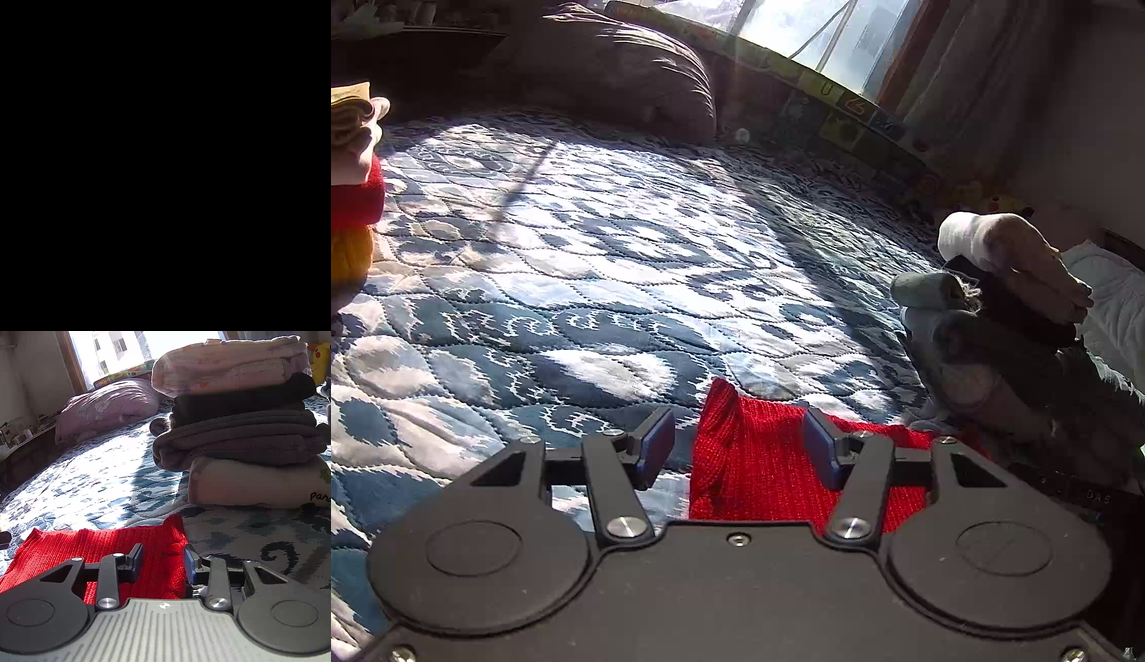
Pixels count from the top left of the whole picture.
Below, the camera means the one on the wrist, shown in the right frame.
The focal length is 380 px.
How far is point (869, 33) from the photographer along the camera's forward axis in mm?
1212

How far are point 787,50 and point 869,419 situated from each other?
151.2 cm

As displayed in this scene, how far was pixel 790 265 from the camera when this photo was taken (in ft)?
1.585

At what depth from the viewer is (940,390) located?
0.380m

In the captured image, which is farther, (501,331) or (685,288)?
(685,288)

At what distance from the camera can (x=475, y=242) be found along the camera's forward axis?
0.844ft

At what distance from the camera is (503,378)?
0.175 m

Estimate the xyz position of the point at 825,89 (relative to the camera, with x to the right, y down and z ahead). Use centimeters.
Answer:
(34.8, -96.8, 129.6)

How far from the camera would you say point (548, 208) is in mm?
353

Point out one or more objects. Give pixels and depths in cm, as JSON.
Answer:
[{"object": "red knitted garment", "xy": [754, 458], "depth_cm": 19.4}, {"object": "blue patterned quilt", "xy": [596, 265], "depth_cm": 30.7}]

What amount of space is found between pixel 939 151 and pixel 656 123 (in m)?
1.287

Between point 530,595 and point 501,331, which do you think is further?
point 501,331

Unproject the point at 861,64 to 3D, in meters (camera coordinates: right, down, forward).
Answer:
(0.534, -1.159, 1.315)

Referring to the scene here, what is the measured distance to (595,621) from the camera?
37 millimetres

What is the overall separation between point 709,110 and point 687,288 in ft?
2.765

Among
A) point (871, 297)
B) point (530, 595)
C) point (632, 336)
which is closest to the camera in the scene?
point (530, 595)

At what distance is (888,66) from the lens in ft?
4.245

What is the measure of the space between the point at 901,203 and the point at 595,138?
1.442 meters
